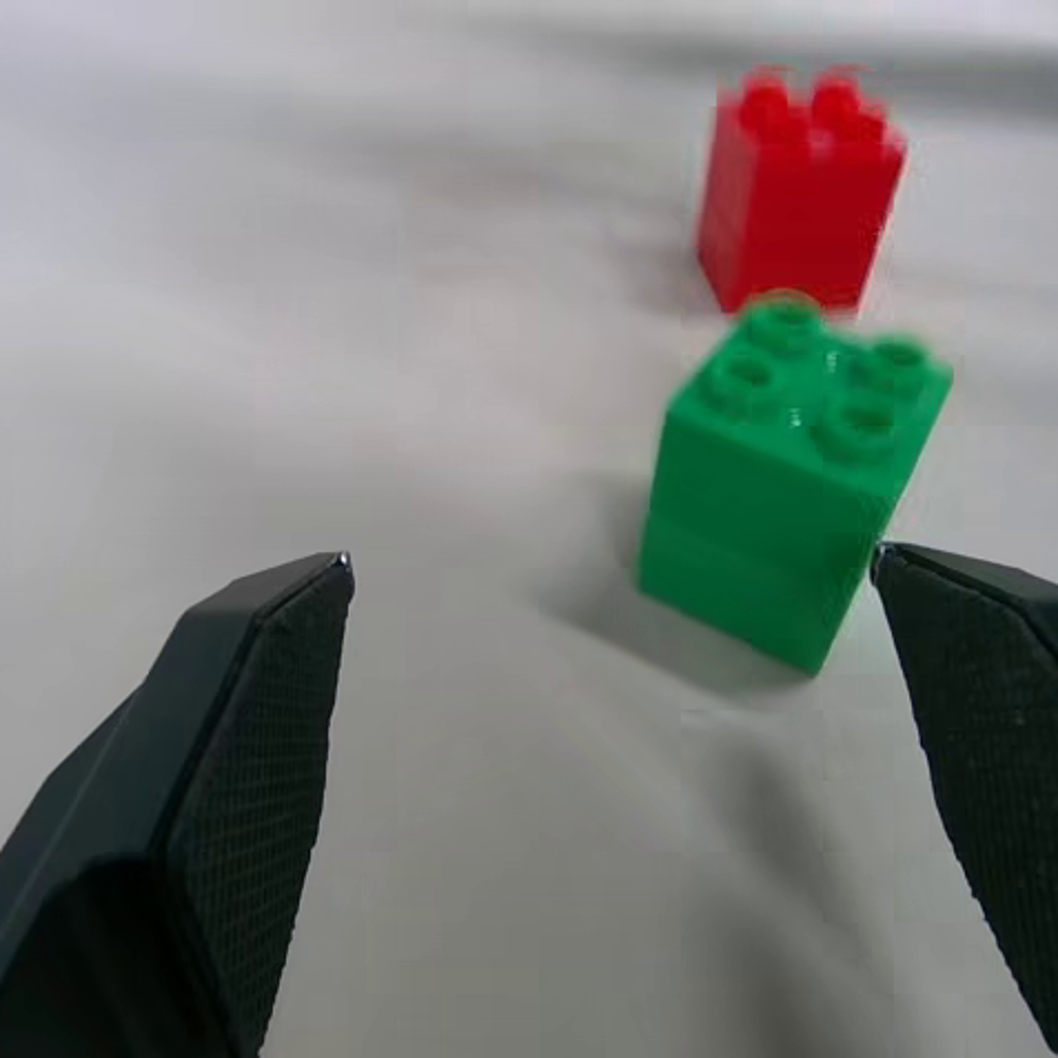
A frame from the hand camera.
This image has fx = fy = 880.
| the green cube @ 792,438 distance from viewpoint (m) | 0.11 |
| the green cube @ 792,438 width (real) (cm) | 3 |
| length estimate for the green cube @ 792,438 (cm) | 5 |
